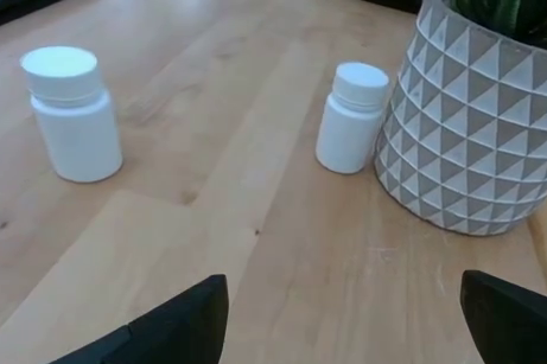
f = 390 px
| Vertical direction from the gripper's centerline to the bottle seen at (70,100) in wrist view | up |
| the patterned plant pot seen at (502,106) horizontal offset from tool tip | right: 9.2 centimeters |
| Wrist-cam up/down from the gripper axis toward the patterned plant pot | up |
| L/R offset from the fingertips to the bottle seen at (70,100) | left: 13.6 centimeters |
